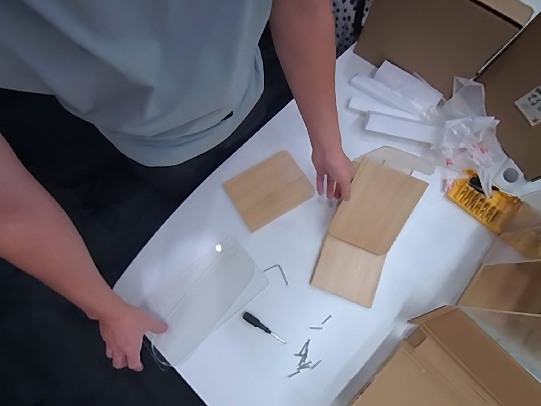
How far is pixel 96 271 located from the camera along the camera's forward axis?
0.472 m

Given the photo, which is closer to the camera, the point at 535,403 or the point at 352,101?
the point at 535,403

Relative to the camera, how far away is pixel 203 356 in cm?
60.8

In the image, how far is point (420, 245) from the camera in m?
0.734

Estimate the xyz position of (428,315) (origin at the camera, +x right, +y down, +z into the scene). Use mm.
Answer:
(352, 250, 610)

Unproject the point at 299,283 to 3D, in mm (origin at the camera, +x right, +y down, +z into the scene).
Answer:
(71, 197, 671)

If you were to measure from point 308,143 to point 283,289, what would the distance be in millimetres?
386

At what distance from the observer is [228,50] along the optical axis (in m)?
0.326

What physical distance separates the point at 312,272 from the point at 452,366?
36.6 centimetres

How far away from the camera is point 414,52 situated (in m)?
0.774

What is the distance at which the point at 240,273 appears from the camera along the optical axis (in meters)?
0.669

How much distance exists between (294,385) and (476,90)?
884mm

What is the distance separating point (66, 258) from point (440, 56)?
95.3 cm

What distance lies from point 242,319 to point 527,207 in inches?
30.49

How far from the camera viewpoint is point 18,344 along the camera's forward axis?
125.3 centimetres

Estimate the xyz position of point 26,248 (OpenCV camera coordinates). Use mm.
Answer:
(-327, 61, 367)

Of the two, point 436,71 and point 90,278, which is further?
point 436,71

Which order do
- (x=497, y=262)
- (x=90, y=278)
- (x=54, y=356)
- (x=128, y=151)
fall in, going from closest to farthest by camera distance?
(x=90, y=278), (x=128, y=151), (x=497, y=262), (x=54, y=356)

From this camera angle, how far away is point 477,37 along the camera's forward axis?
2.124ft

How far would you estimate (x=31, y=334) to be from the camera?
1306 millimetres

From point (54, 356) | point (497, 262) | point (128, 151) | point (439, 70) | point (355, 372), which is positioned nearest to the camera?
point (128, 151)

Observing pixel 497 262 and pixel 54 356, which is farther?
pixel 54 356

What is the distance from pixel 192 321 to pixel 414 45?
92.7 centimetres
